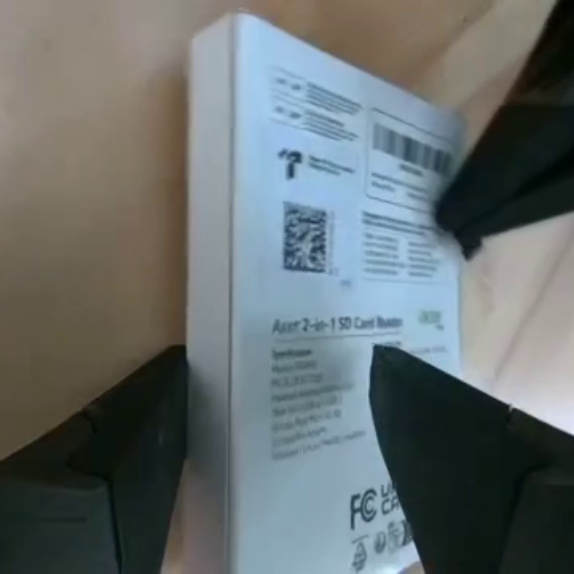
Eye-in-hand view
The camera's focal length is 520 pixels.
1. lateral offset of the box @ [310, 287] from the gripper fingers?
right 3 millimetres
